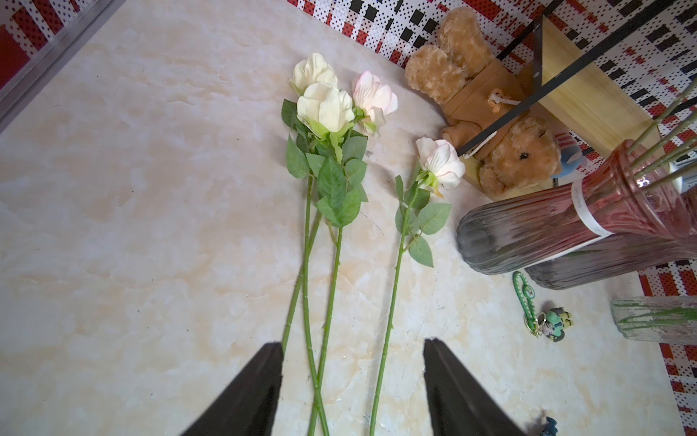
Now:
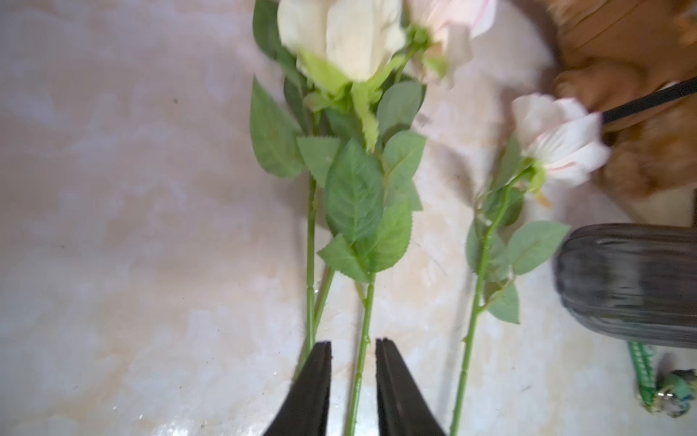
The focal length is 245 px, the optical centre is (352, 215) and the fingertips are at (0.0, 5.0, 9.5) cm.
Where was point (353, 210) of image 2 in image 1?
[331, 191]
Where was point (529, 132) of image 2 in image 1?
[424, 157]
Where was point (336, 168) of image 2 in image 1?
[323, 169]
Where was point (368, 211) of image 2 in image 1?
[338, 192]
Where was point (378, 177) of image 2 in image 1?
[343, 176]
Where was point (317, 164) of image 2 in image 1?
[314, 166]
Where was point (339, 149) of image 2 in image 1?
[324, 160]
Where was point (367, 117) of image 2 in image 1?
[337, 147]
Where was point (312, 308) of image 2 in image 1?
[307, 243]
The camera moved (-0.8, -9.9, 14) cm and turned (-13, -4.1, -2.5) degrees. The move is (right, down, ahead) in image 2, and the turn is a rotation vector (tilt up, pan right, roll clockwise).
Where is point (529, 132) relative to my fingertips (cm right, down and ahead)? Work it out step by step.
In image 1: (424, 157)
Lens distortion: small
Corrected for the turn = (424, 157) rotated by (13, 4.1, 2.5) degrees = (455, 95)
Shift in x = 455 - 529 = -74 px
Pixels from centre = 455 - 352 = 103 px
Depth = (focal length * move right - pixels from centre * move ahead) / shift = (245 * (-0.8) - 103 * 14) / (-74) = (-196 - 1442) / (-74) = -1638 / (-74) = 22.1 cm
Right of the camera: about 15.9 cm
Down from the camera: about -7.0 cm
From the fingertips = (right, down, depth) - fingertips = (15.9, -7.0, 22.1) - (0.0, 5.0, 9.5) = (15.9, -12.0, 12.6) cm
Between the fingers? no
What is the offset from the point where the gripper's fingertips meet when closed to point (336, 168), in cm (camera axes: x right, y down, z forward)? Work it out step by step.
In image 1: (323, 169)
Lens distortion: small
Corrected for the turn = (323, 169) rotated by (13, 4.1, 2.5) degrees = (343, 107)
Shift in y = 107 - 168 = -61 px
Pixels from centre = 107 - 215 = -108 px
Depth = (focal length * move down - pixels from centre * move ahead) / shift = (245 * (-9.9) - (-108) * 14) / (-61) = (-2425.5 - (-1512)) / (-61) = -913.5 / (-61) = 15.0 cm
Right of the camera: about -1.0 cm
Down from the camera: about -2.7 cm
From the fingertips = (right, down, depth) - fingertips = (-1.0, -2.7, 15.0) - (0.0, 5.0, 9.5) = (-1.0, -7.7, 5.5) cm
Between the fingers? no
